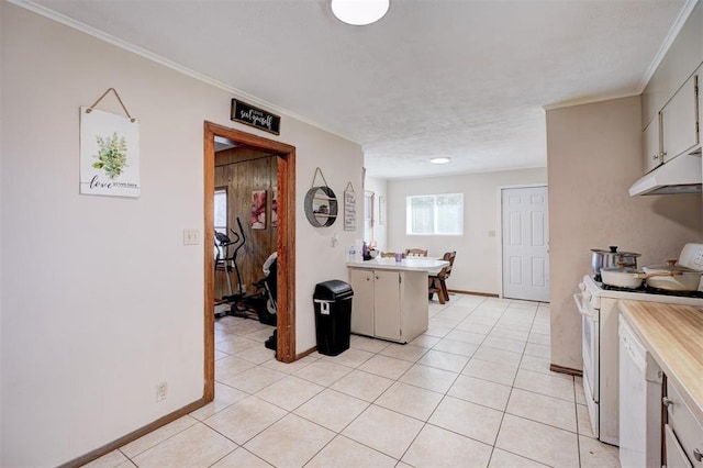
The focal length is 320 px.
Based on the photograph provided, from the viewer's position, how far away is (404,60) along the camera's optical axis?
213 centimetres

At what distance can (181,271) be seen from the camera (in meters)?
2.24

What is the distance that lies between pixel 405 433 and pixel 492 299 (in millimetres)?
4404

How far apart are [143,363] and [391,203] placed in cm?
582

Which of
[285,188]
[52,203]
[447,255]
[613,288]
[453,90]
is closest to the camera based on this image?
[52,203]

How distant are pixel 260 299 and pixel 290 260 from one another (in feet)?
5.76

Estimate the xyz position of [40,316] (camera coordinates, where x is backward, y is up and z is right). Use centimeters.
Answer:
(-163, -42, -158)

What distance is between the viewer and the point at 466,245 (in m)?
6.33

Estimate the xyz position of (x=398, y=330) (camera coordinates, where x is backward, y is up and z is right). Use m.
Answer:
(-3.65, -1.09, 0.53)

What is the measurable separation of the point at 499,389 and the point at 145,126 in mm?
3224

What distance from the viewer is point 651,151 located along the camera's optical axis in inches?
91.4

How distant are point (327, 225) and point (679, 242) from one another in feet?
9.86

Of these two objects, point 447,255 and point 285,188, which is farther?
point 447,255

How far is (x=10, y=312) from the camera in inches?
60.8

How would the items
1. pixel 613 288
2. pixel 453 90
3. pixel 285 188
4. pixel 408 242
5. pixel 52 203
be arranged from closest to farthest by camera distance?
pixel 52 203, pixel 613 288, pixel 453 90, pixel 285 188, pixel 408 242

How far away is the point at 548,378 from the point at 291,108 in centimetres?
333

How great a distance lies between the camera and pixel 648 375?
51.8 inches

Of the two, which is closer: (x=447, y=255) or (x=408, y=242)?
(x=447, y=255)

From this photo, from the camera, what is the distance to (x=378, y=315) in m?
3.78

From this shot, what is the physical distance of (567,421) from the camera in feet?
7.11

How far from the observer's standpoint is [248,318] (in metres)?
4.82

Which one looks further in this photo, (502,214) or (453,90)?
(502,214)

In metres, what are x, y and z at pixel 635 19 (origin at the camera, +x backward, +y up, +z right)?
(-1.71, 1.14, 1.50)
